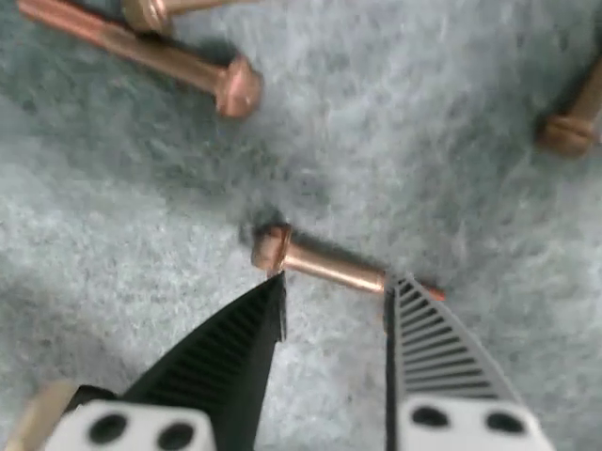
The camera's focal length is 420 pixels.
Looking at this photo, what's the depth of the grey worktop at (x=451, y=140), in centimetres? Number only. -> 14.3
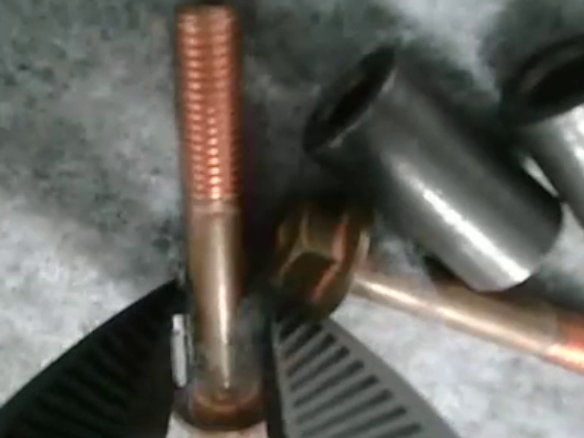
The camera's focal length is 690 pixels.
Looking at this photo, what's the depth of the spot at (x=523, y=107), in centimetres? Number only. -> 9.4
